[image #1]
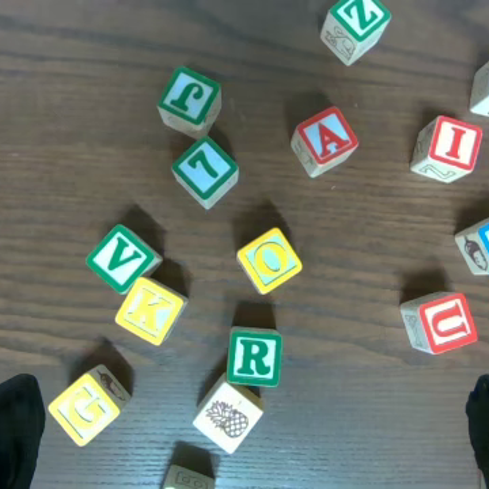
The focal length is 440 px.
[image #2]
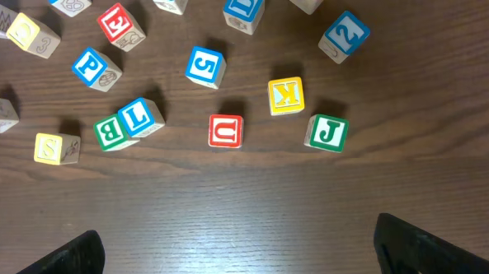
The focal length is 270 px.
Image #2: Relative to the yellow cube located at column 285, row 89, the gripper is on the left.
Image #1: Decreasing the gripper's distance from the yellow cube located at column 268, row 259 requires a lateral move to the right.
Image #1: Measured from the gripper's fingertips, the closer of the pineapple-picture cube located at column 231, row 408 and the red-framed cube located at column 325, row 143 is the pineapple-picture cube.
